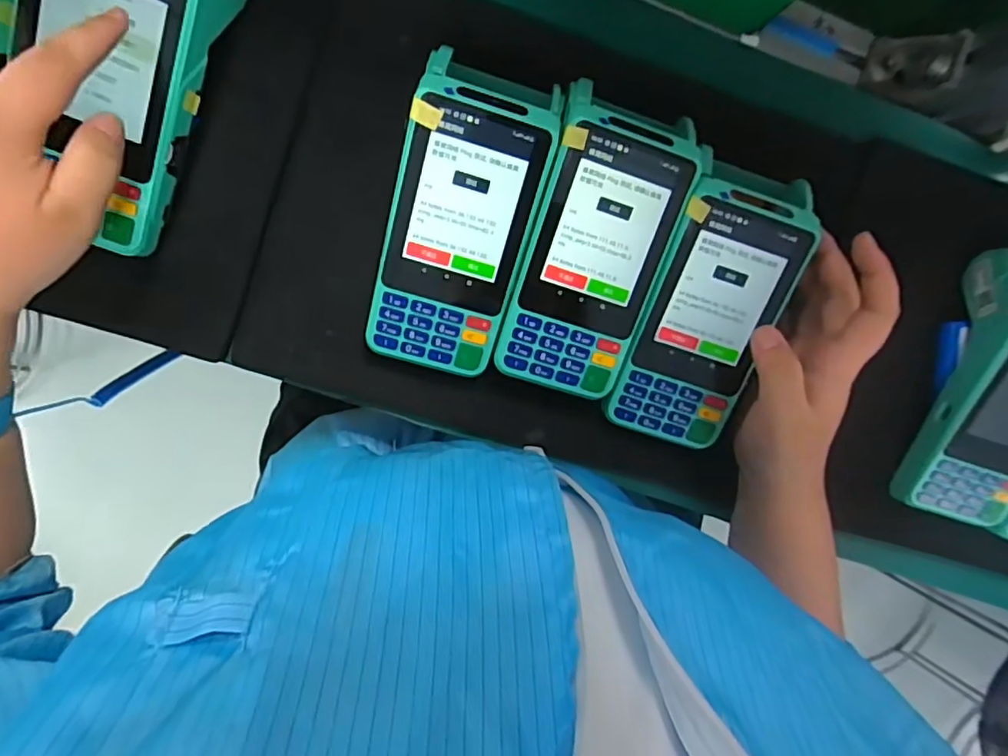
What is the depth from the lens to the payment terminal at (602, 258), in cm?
32.4
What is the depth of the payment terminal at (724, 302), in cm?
33.8
